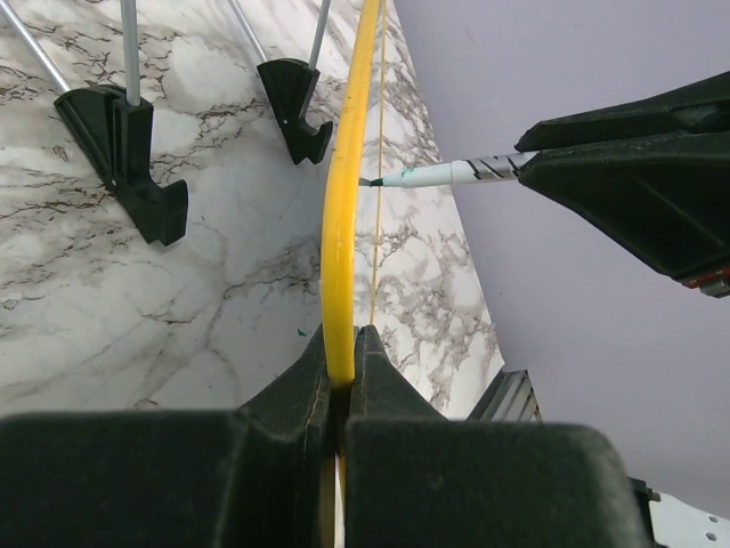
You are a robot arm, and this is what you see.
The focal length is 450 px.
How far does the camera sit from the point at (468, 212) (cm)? 65.2 centimeters.
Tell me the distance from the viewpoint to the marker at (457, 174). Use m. Its depth is about 0.179 meters.
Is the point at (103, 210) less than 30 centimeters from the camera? yes
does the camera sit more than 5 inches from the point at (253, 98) yes
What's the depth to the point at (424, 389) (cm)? It's 41.4 centimeters away.
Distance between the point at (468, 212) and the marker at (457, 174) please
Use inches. Roughly 19.3 inches.
